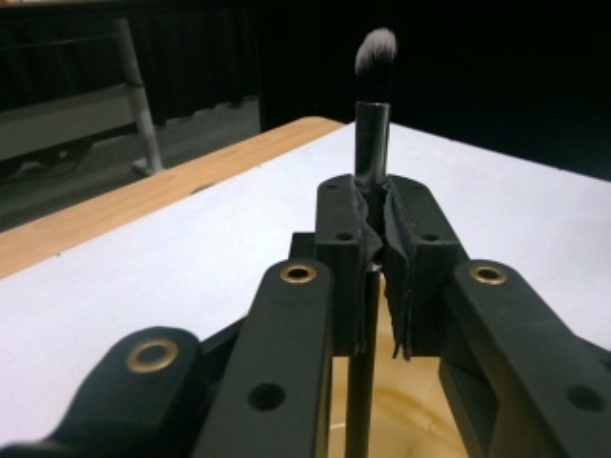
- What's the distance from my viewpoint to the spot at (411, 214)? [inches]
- 3.6 inches
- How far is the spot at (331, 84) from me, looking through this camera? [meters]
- 0.962 meters
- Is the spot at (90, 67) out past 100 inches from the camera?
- no
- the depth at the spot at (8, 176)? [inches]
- 74.6 inches
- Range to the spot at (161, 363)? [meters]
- 0.060 meters
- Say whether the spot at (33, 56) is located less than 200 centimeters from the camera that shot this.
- yes
